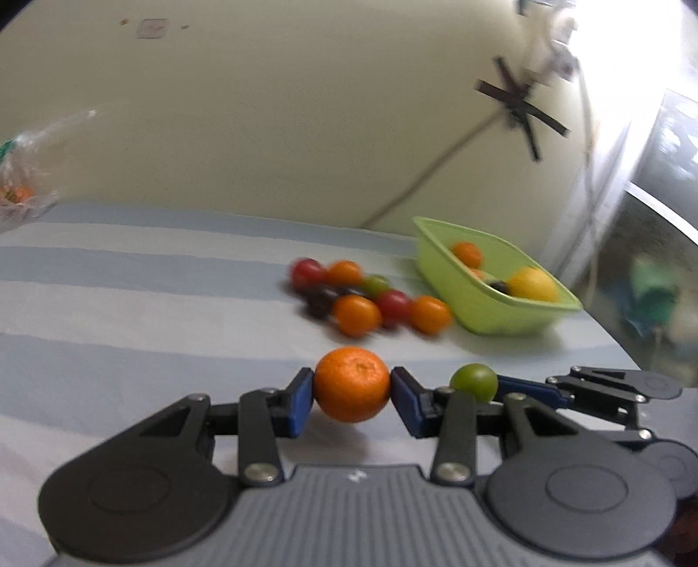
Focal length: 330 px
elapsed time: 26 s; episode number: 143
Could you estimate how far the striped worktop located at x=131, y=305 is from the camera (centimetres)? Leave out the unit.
19.3
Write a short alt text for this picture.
A robot gripper holds an orange fruit over a striped table, with more small fruit-like items and a green tub behind.
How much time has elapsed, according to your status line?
26 seconds
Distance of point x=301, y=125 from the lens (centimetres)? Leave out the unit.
34.7
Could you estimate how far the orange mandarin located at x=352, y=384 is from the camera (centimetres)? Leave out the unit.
12.8
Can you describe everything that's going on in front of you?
My gripper is holding a round orange fruit between its two blue-tipped fingers, above a table with grey and white stripes. Behind it is a loose group of small red, orange, green and dark round items, with a light green tub holding more of them to the right. Another gripper at the right edge has a green round item by its tip, and a pale wall with a black tape cross stands behind the table.
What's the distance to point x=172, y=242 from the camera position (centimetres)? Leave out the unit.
27.9
